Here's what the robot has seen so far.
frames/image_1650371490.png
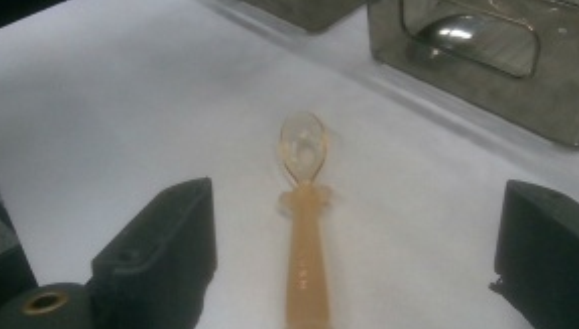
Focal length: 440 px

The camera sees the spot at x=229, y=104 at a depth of 30.5 centimetres.
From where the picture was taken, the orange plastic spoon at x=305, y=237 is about 20.6 centimetres away.
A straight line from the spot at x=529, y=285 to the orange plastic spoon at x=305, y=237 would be 12.7 centimetres long.
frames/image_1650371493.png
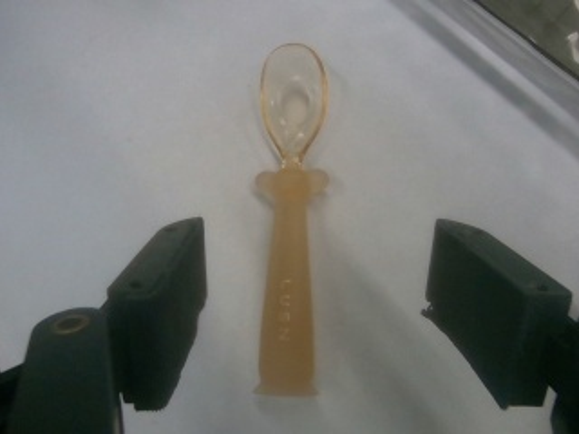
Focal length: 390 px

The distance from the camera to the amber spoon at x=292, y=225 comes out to 14.3 centimetres.
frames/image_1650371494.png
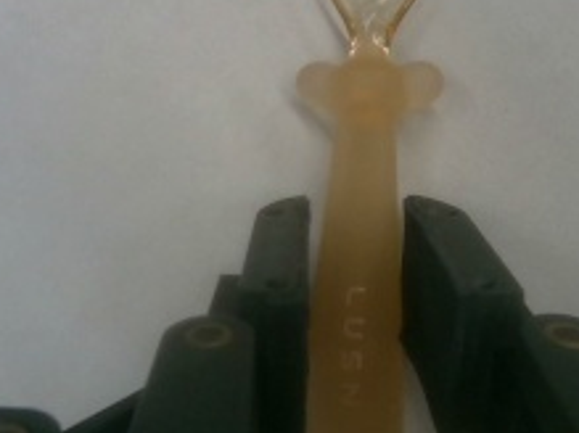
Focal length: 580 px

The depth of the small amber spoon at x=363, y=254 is 8.7 centimetres.
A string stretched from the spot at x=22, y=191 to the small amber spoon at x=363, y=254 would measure 7.8 centimetres.
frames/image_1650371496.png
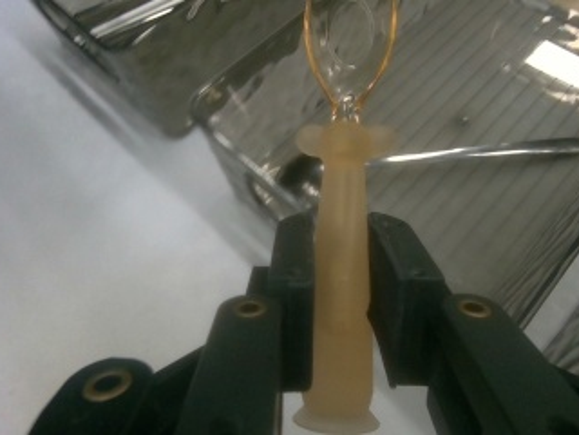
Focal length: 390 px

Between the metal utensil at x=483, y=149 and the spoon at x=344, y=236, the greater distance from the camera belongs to the metal utensil.
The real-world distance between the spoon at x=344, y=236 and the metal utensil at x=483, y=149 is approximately 18.6 centimetres.
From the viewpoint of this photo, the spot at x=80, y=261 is 23.1 centimetres away.
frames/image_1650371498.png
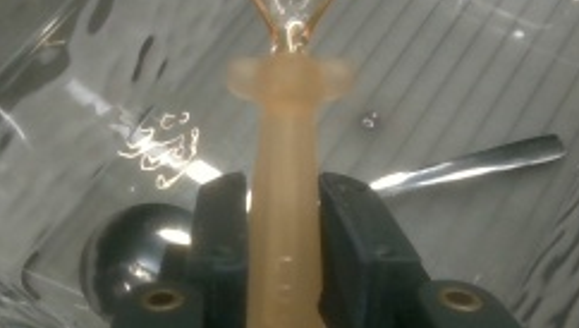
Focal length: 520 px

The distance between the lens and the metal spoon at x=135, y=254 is 17.7 centimetres.
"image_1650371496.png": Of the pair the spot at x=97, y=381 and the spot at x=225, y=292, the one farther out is the spot at x=225, y=292.
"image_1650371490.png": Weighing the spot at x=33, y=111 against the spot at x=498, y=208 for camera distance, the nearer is the spot at x=498, y=208.
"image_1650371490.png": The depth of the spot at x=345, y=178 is 23.9 centimetres.
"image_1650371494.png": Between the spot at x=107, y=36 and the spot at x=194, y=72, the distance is 2.2 centimetres.
